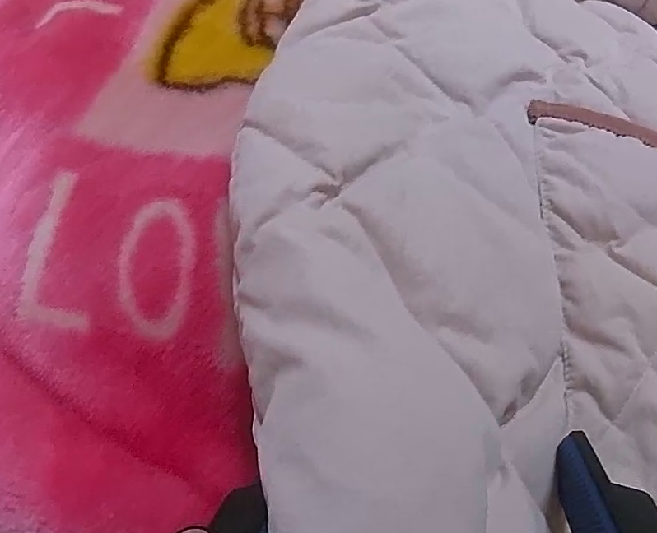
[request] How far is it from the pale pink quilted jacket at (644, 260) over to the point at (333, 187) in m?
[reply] 0.095
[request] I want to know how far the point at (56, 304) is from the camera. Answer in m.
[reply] 0.129
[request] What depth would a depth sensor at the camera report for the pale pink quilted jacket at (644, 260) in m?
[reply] 0.132
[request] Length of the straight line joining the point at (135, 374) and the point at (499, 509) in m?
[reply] 0.094
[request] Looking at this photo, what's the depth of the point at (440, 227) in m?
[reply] 0.123
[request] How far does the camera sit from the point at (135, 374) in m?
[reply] 0.124
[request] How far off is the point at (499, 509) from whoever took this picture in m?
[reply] 0.091
